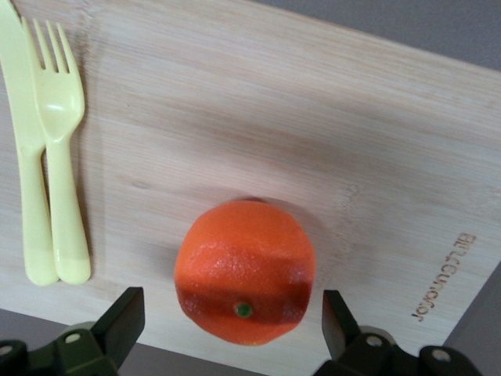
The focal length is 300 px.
The span of the orange from edge to edge is 7 cm.
Weighing the cutting board against the orange for camera distance, the nearer is the orange.
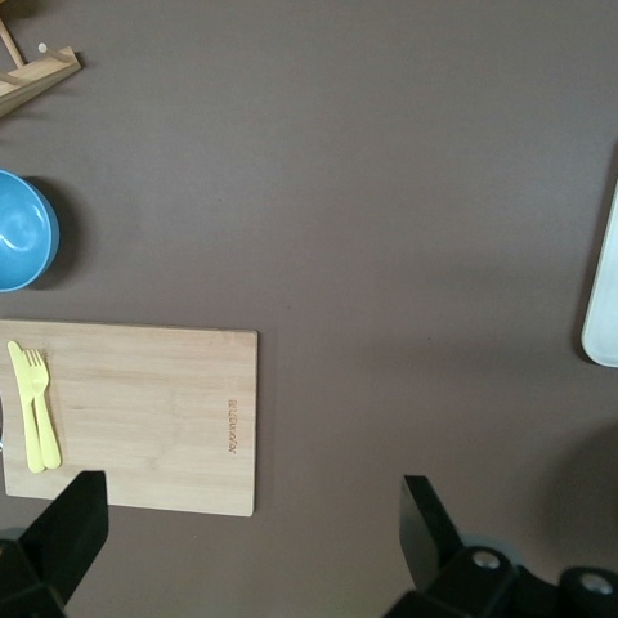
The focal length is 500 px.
The span of the cutting board from edge to edge is 33 cm.
